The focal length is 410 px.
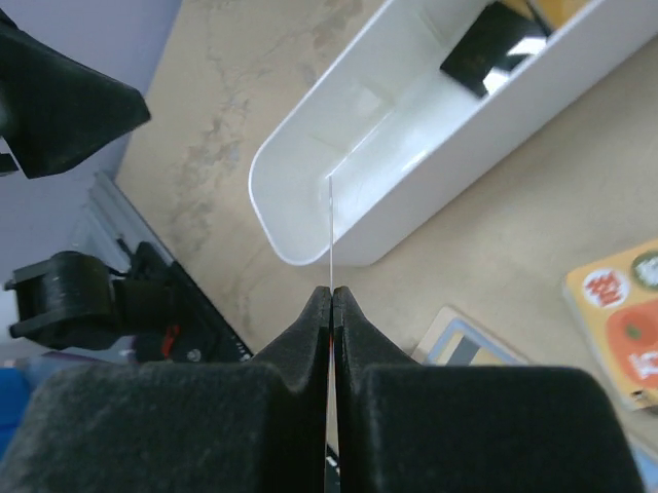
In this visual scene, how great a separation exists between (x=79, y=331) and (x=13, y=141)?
23.7 centimetres

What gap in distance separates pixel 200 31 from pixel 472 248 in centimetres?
44.2

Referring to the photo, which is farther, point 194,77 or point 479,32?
point 194,77

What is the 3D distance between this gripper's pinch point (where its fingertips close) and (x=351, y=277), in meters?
0.192

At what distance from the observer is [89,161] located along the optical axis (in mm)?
615

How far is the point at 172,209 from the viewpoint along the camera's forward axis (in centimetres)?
51.1

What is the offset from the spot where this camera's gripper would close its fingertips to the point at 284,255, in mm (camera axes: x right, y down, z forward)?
(-34, -14, 128)

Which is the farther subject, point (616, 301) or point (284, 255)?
point (284, 255)

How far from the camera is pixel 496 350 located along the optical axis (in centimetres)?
26.8

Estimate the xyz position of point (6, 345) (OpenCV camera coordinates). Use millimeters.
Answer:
(-280, 80, 339)

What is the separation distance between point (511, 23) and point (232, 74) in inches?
12.08

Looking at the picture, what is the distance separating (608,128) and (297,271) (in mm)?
260

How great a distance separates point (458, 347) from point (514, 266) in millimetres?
68

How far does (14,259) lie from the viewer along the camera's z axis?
62.7cm

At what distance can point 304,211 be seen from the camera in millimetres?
345

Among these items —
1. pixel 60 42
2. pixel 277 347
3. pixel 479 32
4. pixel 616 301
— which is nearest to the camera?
pixel 277 347

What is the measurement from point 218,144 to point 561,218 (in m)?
0.363

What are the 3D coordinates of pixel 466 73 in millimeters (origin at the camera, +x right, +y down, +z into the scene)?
(93, -128, 286)

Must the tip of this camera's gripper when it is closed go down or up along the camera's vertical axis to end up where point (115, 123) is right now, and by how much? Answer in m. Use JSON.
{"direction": "up", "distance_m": 0.069}

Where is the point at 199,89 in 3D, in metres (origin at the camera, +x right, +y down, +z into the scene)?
(-0.168, -0.200, 0.494)

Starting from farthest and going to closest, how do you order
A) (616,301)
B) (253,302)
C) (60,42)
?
(60,42) → (253,302) → (616,301)

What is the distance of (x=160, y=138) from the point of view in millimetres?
541

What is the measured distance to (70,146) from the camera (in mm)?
175

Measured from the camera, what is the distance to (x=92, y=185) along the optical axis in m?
0.639

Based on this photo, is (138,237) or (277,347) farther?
(138,237)

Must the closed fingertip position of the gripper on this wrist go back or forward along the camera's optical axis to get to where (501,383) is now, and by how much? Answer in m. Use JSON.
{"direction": "back", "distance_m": 0.116}

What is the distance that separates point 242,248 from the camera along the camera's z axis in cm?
42.6
